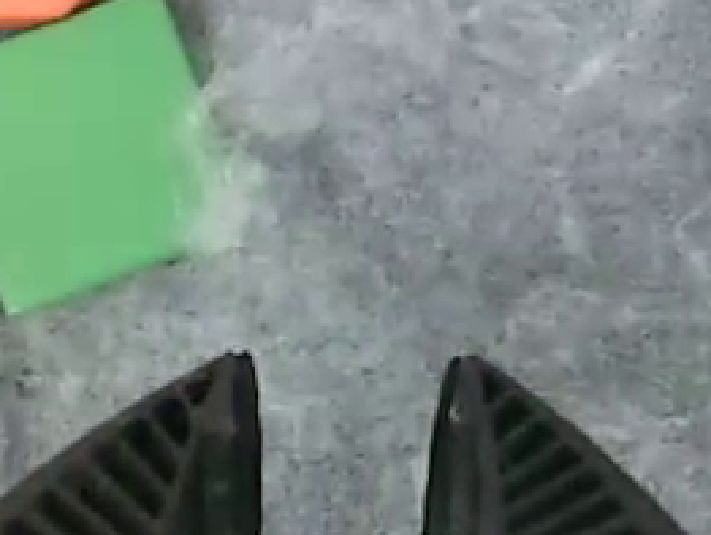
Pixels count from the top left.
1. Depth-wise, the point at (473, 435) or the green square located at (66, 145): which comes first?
the point at (473, 435)
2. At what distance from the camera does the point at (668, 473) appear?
17.6 centimeters
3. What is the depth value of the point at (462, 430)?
11.7 centimeters
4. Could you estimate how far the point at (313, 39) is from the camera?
17.4 centimeters
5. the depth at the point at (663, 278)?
17.6 centimeters
